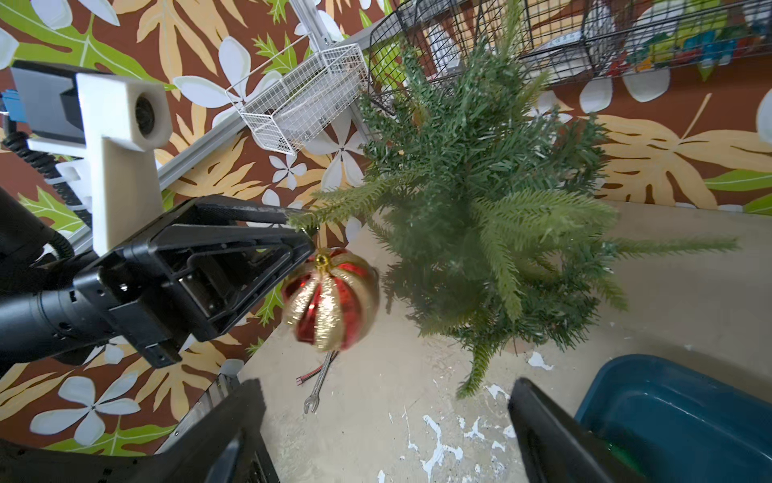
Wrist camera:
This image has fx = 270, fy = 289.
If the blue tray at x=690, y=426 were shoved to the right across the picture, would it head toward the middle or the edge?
the edge

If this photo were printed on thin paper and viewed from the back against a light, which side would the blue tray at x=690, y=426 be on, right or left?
left

